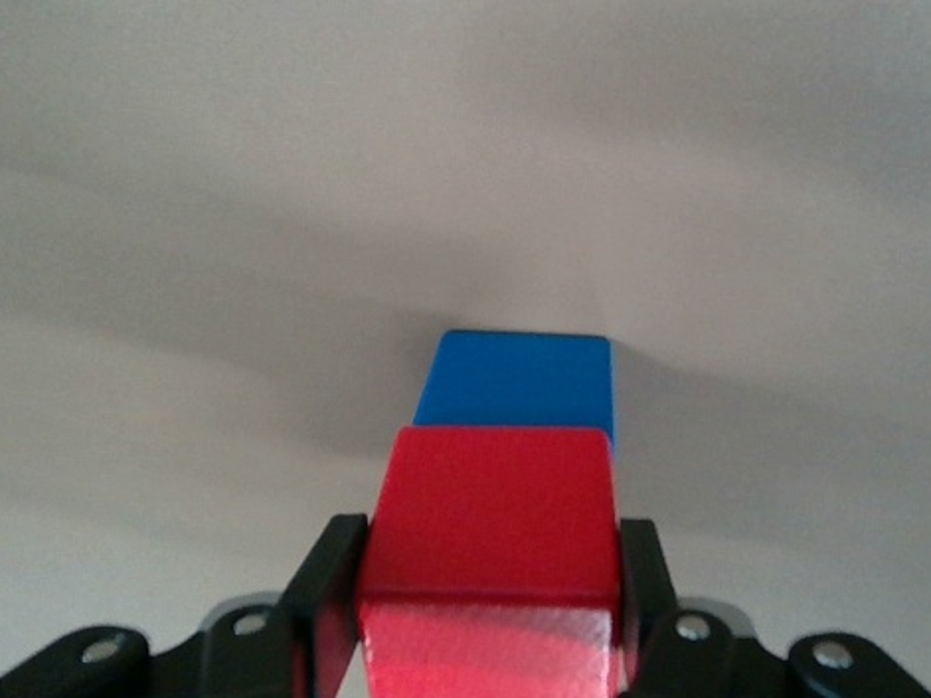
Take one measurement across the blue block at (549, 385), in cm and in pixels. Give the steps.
Real span ≈ 5.0 cm
Opposite edges: (429, 371), (614, 393)
Apparent span = sqrt((614 - 429)^2 + (393 - 371)^2) = 186 px
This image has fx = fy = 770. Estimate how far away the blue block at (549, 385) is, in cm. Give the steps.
Distance = focal length * real span / apparent span = 770 * 5.0 / 186 = 20.7 cm
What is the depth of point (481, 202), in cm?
20.7
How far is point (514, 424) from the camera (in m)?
0.19
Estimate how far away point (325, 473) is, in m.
0.25
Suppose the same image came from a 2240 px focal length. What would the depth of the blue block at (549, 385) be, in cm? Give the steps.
Distance = focal length * real span / apparent span = 2240 * 5.0 / 186 = 60.2 cm
